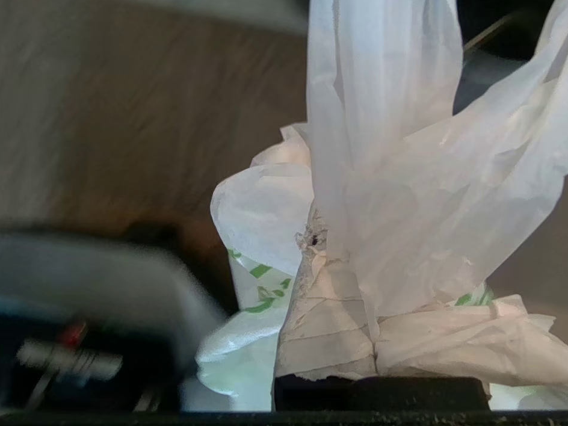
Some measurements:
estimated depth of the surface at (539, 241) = 625 millimeters.
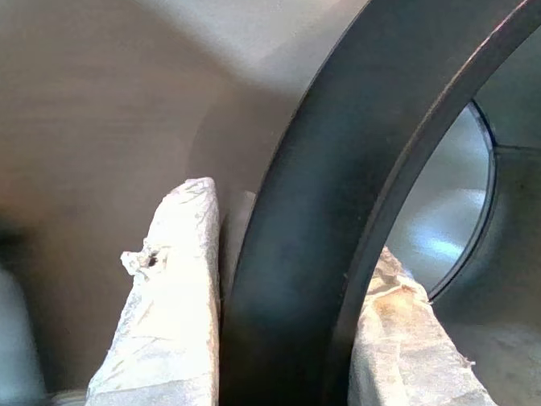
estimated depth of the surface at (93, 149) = 774 millimeters.
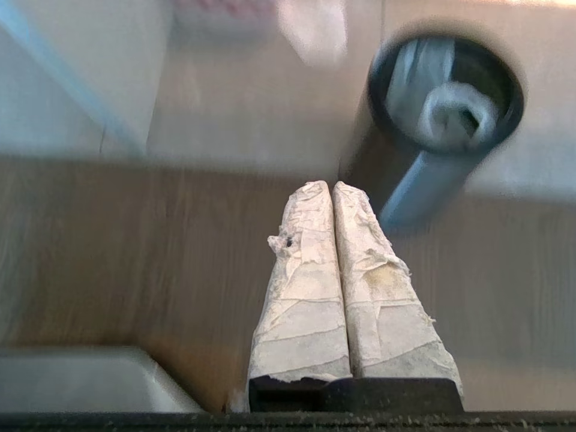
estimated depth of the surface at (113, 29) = 704 millimeters.
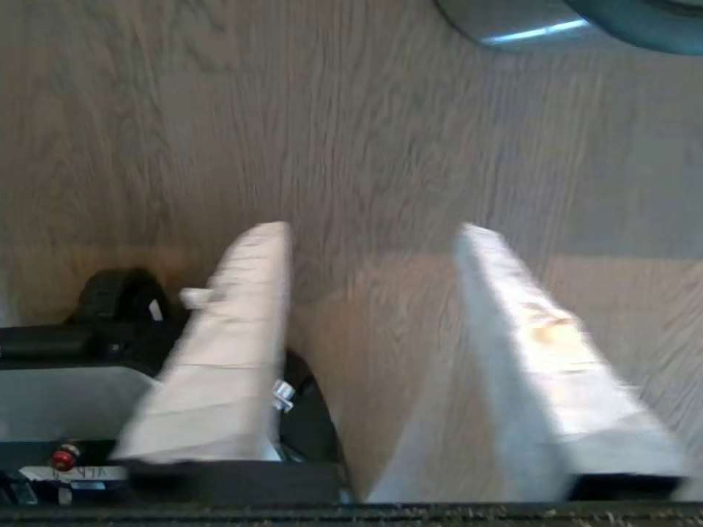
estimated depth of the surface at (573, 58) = 539 millimeters.
